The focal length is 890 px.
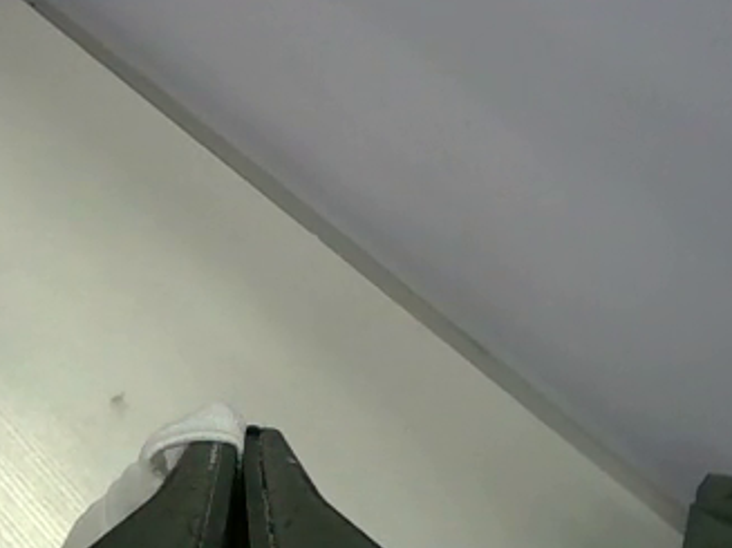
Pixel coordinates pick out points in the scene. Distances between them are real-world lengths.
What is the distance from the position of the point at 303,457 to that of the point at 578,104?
1.079ft

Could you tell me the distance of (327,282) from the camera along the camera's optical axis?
0.807 metres

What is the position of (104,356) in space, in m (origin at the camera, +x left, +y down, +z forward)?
(0.213, 0.067, 0.697)

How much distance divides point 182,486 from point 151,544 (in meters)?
0.020

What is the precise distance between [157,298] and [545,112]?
0.345 metres

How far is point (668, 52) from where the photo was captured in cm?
59.0

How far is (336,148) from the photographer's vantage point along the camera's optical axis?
80.9 centimetres

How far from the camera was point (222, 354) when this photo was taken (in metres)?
0.729

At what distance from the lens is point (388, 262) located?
0.838 m

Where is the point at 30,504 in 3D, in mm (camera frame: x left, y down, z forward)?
(242, 167, 604)

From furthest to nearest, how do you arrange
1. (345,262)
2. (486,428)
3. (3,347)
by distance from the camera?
(345,262) > (486,428) > (3,347)

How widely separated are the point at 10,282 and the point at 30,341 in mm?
62

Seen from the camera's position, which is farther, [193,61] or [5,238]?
[193,61]

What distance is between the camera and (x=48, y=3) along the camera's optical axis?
954mm

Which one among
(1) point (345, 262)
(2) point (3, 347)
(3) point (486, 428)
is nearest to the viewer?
(2) point (3, 347)

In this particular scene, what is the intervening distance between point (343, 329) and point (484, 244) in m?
0.139

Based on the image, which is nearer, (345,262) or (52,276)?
(52,276)

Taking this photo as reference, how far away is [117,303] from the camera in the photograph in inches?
28.83

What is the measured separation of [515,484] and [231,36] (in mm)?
469

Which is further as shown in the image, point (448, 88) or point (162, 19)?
point (162, 19)

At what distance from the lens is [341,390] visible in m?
0.738

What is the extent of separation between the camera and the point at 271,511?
9.9 cm

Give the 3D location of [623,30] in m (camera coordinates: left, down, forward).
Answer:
(-0.162, -0.155, 0.600)
